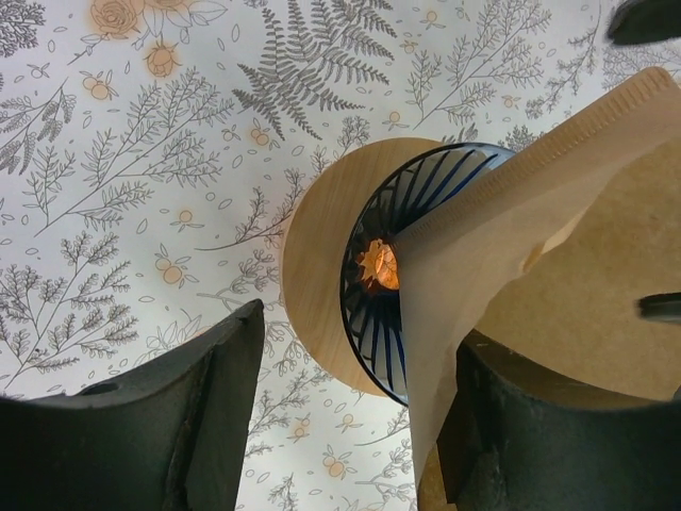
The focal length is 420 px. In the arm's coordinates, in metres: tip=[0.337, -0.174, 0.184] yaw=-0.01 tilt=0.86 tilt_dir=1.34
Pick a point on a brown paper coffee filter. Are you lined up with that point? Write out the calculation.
Brown paper coffee filter: pixel (618, 128)
Spot straight below the gripper: (324, 300)
Offset right in the picture ≈ 0.056 m
Offset up in the picture ≈ 0.053 m
Picture right, in the arm's axes = (cos(yaw), sin(yaw)) = (cos(-0.01), sin(-0.01)) = (1.000, -0.010)
Picture up, in the arm's axes = (-sin(yaw), cos(yaw)) = (0.010, 1.000)
Move = offset right * picture right + offset up * picture up = 0.056 * (1.000, -0.010) + 0.053 * (0.010, 1.000) = (0.057, 0.052) m
Goal = tip + move = (0.337, -0.174) + (0.057, 0.052) = (0.394, -0.122) m
Distance to move = sqrt(0.057^2 + 0.052^2) = 0.077 m
Lined up (within 0.02 m)? 0.077 >= 0.02, so no
